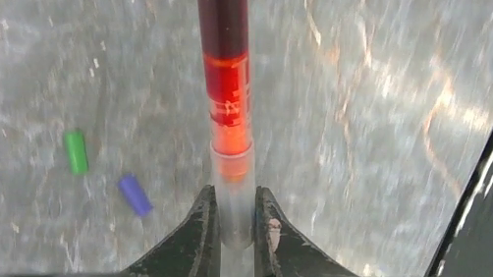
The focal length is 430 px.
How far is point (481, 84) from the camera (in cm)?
31.8
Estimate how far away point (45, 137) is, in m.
0.312
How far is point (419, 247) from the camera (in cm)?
32.0
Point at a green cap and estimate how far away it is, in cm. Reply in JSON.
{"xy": [74, 137], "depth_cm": 30.5}
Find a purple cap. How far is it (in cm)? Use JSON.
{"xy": [129, 185], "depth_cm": 30.6}
